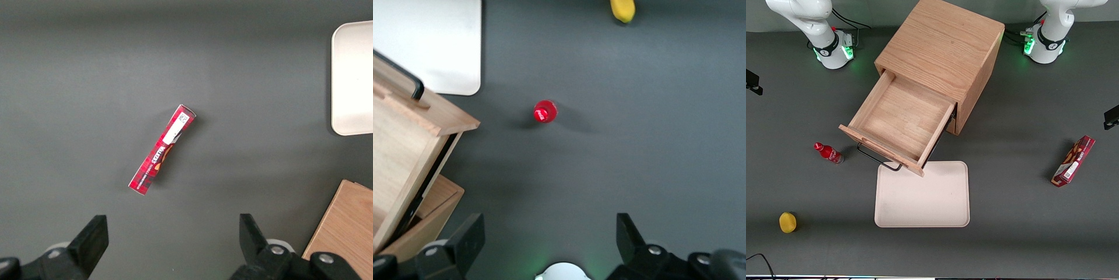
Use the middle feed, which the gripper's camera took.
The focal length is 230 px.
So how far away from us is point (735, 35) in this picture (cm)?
57.1 cm

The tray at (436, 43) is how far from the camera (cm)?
59.3 cm

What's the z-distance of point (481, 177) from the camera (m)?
0.667 m

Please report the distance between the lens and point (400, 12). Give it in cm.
58.0 cm

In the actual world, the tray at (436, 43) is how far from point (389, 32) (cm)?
12.6 cm

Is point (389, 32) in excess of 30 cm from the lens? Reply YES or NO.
YES

